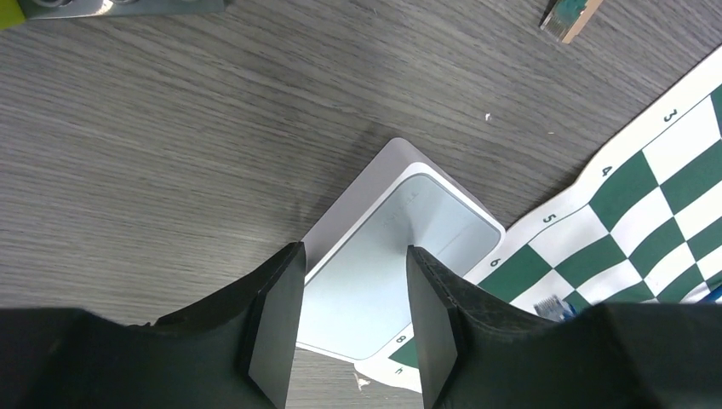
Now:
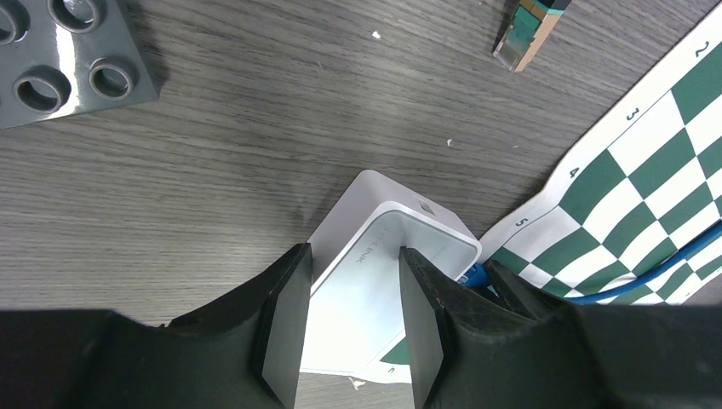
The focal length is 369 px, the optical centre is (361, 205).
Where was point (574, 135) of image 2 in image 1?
[610, 130]
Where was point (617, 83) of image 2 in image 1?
[657, 80]
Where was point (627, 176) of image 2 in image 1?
[659, 185]
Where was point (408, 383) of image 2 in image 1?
[415, 390]
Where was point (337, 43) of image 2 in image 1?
out of view
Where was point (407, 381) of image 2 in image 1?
[414, 387]
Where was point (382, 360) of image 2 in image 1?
[390, 357]
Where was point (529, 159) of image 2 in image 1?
[563, 149]
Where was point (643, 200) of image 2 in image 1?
[673, 216]
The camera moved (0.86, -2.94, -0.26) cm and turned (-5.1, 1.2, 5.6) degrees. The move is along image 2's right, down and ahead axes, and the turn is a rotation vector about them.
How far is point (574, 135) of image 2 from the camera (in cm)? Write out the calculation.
Match in image 1: (610, 130)
Lens distortion: small
Corrected for the turn = (610, 130) rotated by (5.1, -1.2, -5.6) degrees = (595, 72)
Disparity in y = 72 − 135 = -63 px
Pixels from centre = 72 − 205 = -133 px
Depth = (focal length × move down − pixels from centre × move ahead) ÷ disparity = (369 × (-2.94) − (-133) × (-0.26)) ÷ (-63) = (-1084.86 − 34.58) ÷ (-63) = -1119.44 ÷ (-63) = 17.8 cm
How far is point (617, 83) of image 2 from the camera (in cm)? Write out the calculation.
Match in image 1: (657, 80)
Lens distortion: small
Corrected for the turn = (657, 80) rotated by (5.1, -1.2, -5.6) degrees = (640, 16)
Disparity in y = 16 − 83 = -67 px
Pixels from centre = 16 − 205 = -189 px
Depth = (focal length × move down − pixels from centre × move ahead) ÷ disparity = (369 × (-2.94) − (-189) × (-0.26)) ÷ (-67) = (-1084.86 − 49.14) ÷ (-67) = -1134 ÷ (-67) = 16.9 cm
